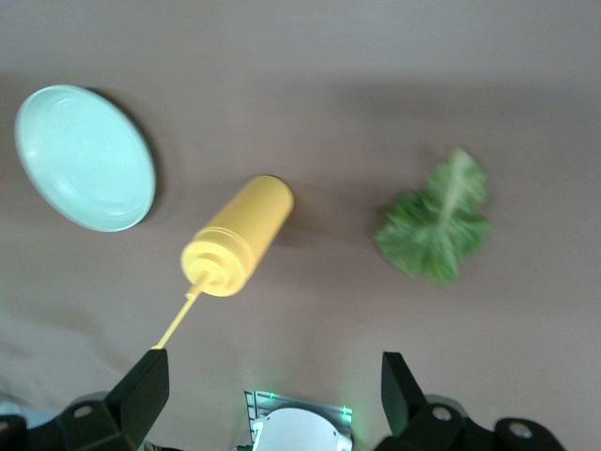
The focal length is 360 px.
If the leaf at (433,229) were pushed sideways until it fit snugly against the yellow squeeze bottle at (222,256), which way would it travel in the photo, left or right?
Left.
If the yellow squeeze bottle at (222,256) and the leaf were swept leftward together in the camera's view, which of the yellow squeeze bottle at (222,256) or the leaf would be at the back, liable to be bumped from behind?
The leaf.
